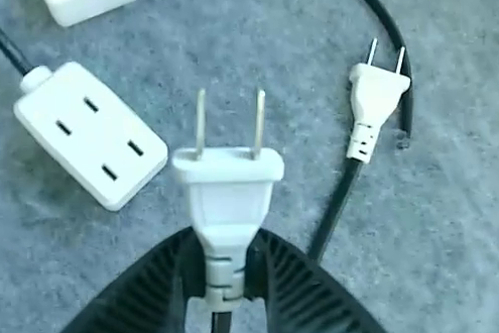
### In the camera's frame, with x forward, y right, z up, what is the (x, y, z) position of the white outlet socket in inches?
[6.2, -2.3, 0.2]

